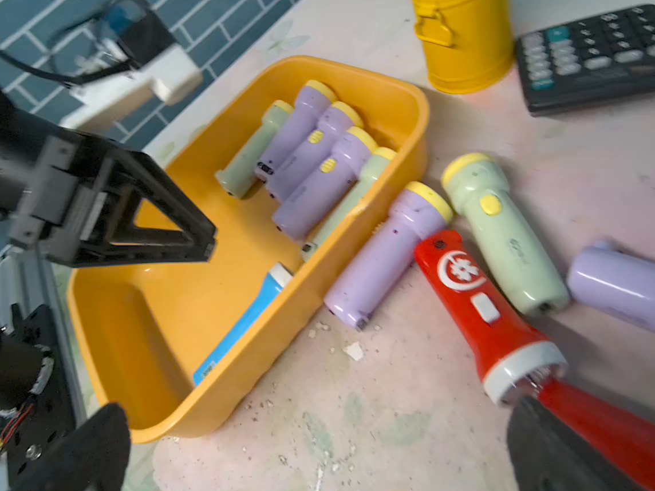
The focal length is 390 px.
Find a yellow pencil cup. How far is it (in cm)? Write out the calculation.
Position in the image: (464, 31)
Edge pixels: (416, 15), (507, 11)
Size in the image = sqrt((507 - 416)^2 + (15 - 11)^2) = 91 px
True size: about 8.5 cm
Depth = focal length * true size / size in the image = 390 * 8.5 / 91 = 36.4 cm
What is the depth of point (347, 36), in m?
0.591
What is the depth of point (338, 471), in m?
0.268
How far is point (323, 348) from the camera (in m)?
0.323
